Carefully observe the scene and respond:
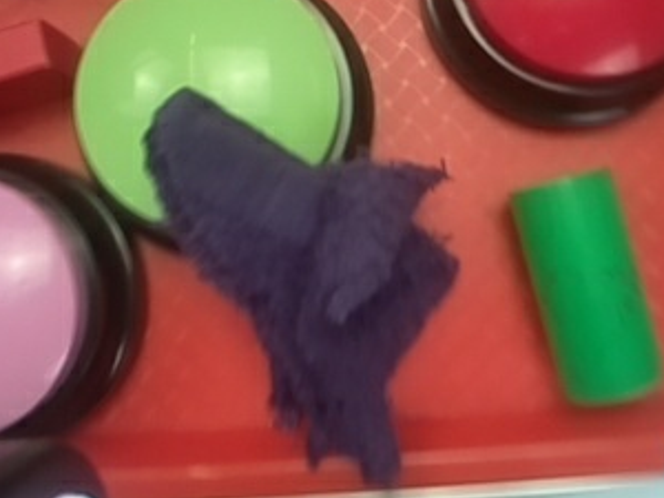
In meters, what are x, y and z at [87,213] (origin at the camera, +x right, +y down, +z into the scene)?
(-0.068, -0.010, 0.209)

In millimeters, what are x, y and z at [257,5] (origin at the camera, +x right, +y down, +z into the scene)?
(-20, -64, 193)

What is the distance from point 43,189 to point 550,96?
5.70 inches

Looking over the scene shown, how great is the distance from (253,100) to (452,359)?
9.6cm

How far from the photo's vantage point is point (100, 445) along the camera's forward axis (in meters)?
0.23

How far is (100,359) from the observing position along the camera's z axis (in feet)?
0.69

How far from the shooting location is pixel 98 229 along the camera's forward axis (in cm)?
21.0

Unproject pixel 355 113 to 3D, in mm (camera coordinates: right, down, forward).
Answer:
(6, -37, 199)

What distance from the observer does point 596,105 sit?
205 millimetres

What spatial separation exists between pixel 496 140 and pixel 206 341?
108 millimetres

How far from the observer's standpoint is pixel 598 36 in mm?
188

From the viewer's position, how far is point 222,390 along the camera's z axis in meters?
0.23

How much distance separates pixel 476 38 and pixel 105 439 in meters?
0.16

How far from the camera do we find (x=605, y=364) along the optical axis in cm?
19.3

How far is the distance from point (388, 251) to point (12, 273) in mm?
101

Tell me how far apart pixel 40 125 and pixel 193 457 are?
11.0 cm

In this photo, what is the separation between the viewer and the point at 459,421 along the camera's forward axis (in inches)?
8.61

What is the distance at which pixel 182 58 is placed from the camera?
0.634ft
